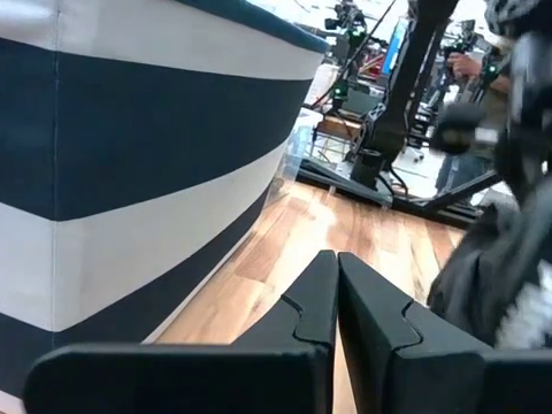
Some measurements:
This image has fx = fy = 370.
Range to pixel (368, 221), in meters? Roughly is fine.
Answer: Close to 0.68 m.
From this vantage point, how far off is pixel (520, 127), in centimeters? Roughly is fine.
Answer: Maybe 31 cm.
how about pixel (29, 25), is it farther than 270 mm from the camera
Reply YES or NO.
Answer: NO
